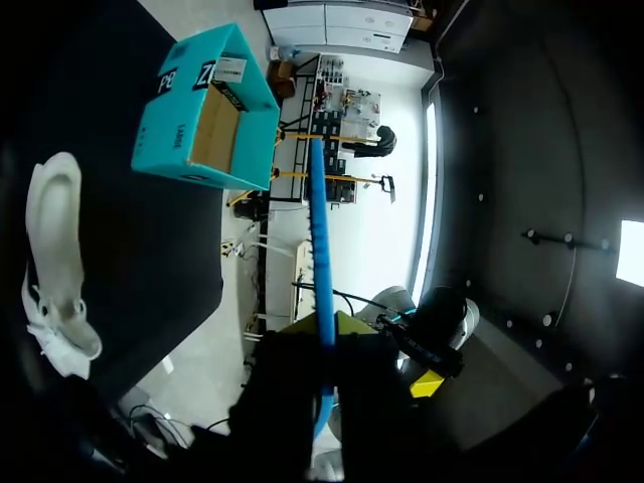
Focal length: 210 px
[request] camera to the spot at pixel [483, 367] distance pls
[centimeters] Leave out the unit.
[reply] 193.6
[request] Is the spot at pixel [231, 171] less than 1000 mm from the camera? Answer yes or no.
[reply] Yes
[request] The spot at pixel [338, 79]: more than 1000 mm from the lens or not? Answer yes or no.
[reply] Yes
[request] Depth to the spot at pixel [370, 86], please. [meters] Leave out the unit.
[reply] 2.923
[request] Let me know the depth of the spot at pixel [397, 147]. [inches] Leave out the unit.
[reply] 119.3
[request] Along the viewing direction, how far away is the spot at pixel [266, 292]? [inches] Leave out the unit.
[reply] 129.3
